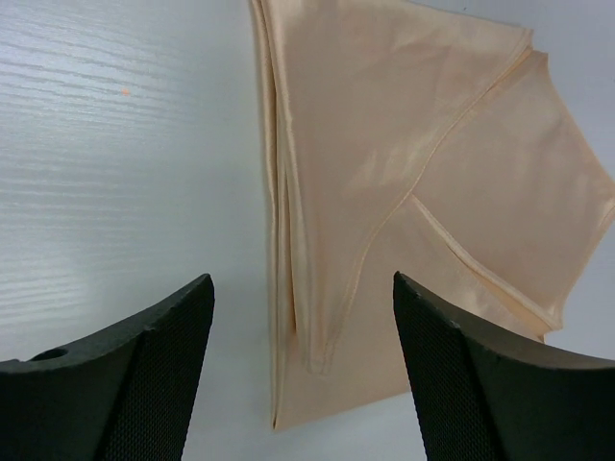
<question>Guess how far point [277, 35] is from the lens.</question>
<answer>Roughly 7.4 in from the viewpoint.</answer>
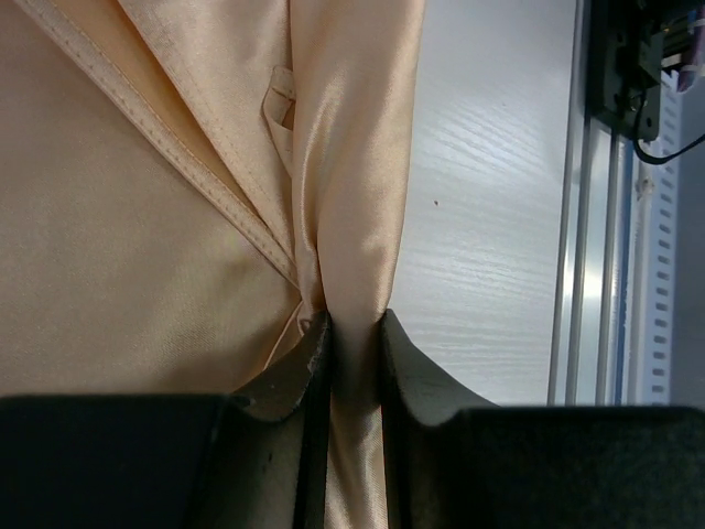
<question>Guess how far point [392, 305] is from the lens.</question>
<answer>Roughly 7.0 in from the viewpoint.</answer>
